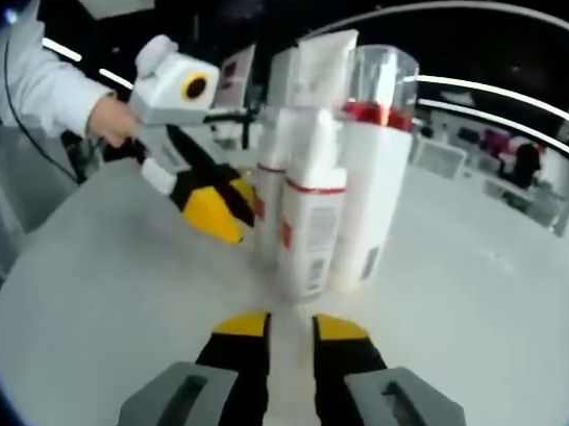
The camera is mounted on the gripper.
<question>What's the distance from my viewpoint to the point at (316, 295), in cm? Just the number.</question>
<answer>14.5</answer>
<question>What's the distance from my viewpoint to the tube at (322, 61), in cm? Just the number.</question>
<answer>13.2</answer>
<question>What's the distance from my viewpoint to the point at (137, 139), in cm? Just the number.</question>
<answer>15.4</answer>
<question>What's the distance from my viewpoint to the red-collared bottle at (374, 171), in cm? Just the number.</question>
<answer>11.3</answer>
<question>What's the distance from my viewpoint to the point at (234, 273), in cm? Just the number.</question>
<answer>16.5</answer>
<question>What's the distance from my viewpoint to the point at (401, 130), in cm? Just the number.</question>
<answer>10.7</answer>
